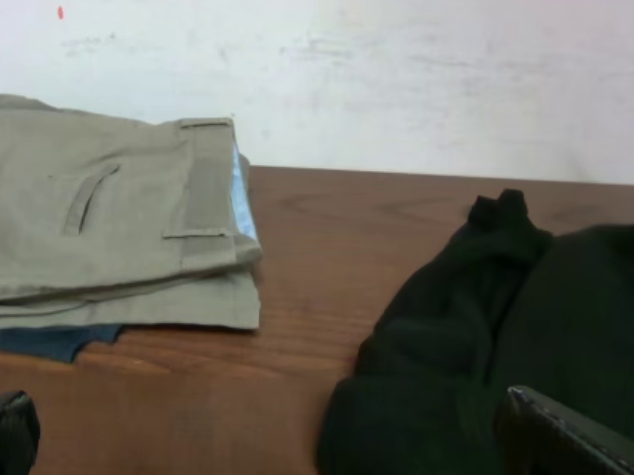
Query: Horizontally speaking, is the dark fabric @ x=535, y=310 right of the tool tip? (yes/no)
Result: yes
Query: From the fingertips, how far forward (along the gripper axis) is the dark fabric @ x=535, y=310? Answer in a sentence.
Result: Projected onto the approach axis, the distance from the fingertips to the dark fabric @ x=535, y=310 comes to 22.6cm.
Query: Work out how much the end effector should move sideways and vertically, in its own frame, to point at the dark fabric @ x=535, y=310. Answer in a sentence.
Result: To line the gripper up with the dark fabric @ x=535, y=310 in its own frame, it should move 19.6cm to the right and 12.8cm down.
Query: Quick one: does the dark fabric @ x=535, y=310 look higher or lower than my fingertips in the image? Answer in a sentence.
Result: In the image, the dark fabric @ x=535, y=310 appears higher than the fingertips.
